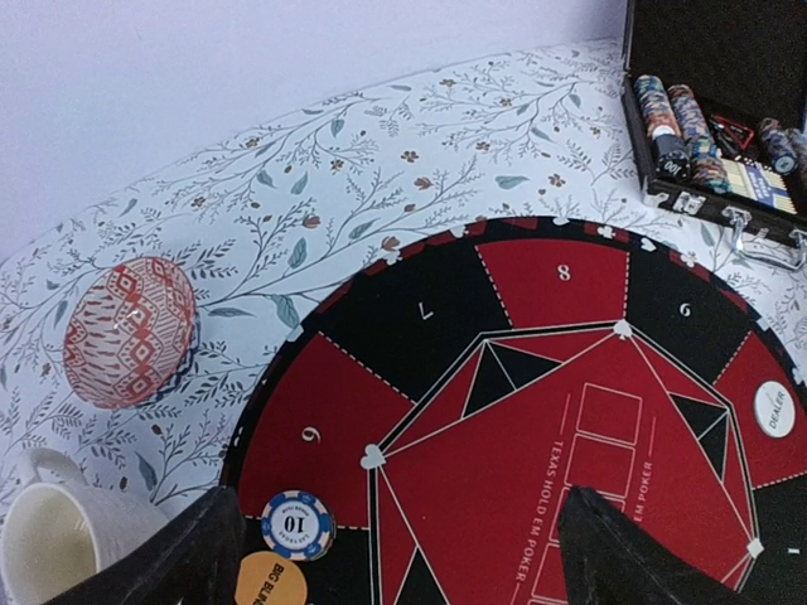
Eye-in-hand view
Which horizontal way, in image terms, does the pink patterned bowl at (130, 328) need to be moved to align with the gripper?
Right
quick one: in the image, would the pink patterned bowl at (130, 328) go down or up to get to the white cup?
Down
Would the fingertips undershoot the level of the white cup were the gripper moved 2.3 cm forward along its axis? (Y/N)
Y
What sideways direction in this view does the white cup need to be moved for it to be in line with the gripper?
Right
